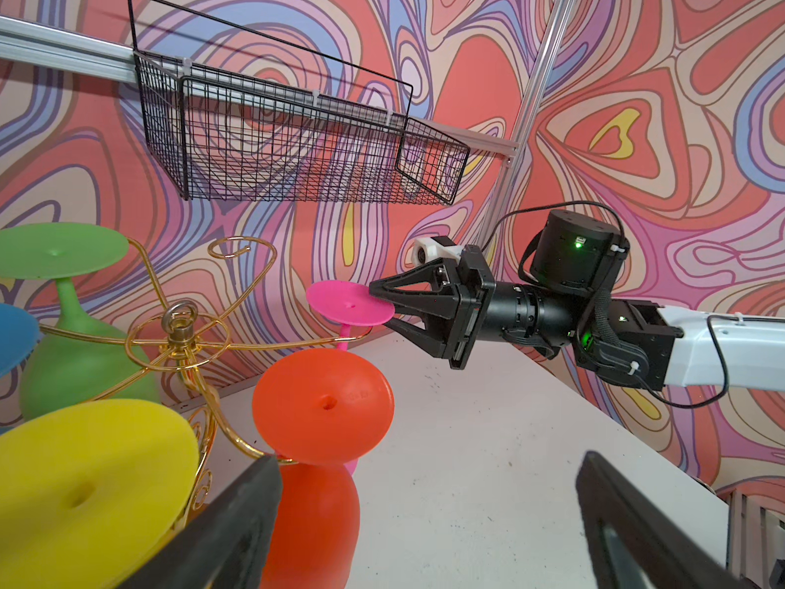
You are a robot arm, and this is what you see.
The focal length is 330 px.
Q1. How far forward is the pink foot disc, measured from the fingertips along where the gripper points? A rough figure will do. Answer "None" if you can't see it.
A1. 18 centimetres

